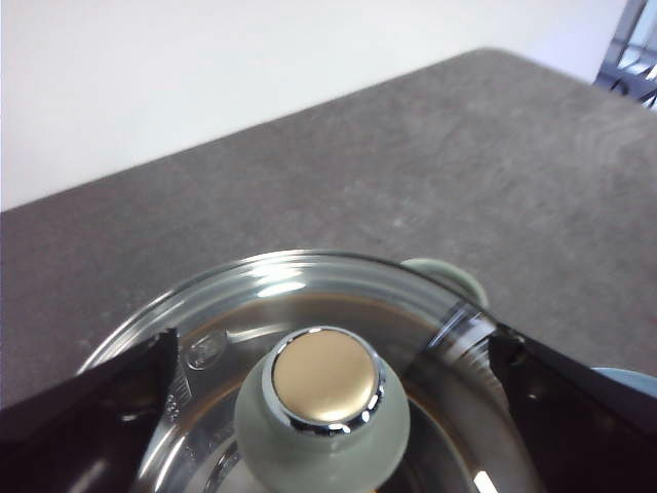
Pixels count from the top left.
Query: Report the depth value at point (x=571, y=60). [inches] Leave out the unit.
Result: 50.0
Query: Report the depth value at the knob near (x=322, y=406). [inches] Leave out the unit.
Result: 6.9
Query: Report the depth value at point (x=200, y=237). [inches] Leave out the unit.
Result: 20.2
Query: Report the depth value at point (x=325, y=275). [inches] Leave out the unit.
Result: 11.8
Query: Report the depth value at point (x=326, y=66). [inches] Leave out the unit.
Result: 28.7
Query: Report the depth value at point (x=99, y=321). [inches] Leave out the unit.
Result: 17.0
